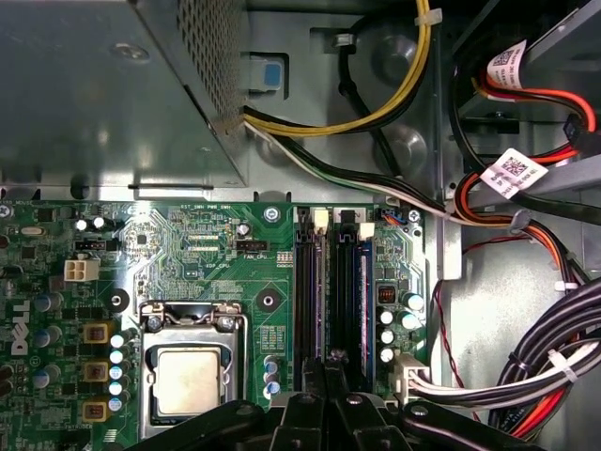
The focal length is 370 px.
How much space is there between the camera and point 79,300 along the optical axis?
18.4 cm

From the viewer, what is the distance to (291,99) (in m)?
0.205

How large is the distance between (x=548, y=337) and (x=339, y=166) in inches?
4.81

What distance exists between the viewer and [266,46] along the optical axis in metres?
0.206

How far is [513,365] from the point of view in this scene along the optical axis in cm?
14.9

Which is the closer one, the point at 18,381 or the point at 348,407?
the point at 348,407

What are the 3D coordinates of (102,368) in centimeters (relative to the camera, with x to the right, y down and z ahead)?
(-9.4, 6.6, 17.6)

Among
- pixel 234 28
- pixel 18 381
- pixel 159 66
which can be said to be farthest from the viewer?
pixel 18 381

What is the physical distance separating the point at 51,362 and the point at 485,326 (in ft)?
0.752

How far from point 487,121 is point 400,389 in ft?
0.483

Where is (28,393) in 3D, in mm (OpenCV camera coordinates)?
(-132, 79, 180)

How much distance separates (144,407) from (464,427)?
0.147 m

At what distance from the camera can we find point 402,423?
0.327 ft

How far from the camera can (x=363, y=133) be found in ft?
0.671

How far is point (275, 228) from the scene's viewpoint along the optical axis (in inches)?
7.46

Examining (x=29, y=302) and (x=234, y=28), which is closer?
(x=234, y=28)

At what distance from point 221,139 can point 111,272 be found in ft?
0.358

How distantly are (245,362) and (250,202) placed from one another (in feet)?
0.259

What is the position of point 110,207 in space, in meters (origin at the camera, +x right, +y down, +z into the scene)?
(-0.095, -0.012, 0.187)

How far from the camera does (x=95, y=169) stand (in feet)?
0.510

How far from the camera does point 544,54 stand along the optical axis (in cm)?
13.2

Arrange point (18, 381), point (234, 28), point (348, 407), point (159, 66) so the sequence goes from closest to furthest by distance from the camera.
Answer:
point (159, 66)
point (348, 407)
point (234, 28)
point (18, 381)

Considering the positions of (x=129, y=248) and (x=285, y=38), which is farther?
(x=285, y=38)
